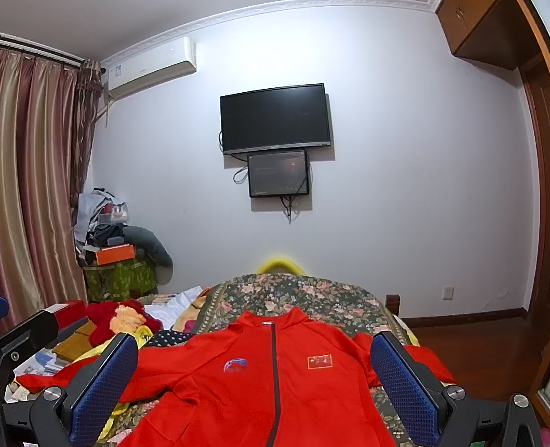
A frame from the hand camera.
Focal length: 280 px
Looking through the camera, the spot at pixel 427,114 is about 5.2 feet away.
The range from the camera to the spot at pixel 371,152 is 5.6 feet.
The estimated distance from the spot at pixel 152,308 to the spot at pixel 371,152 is 5.2 feet.
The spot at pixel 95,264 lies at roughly 5.5 feet from the camera.
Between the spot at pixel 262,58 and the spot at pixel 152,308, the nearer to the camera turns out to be the spot at pixel 152,308.
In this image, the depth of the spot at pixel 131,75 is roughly 6.1 feet.
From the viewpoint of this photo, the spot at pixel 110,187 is 7.0 feet away.
